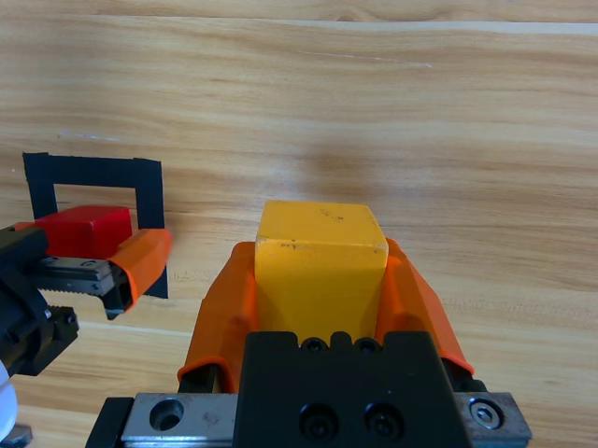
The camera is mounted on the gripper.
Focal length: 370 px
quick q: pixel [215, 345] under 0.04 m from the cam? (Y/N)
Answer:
N.
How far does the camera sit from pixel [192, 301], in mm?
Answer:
273
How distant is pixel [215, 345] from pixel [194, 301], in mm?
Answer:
189
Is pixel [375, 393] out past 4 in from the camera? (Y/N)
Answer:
N.
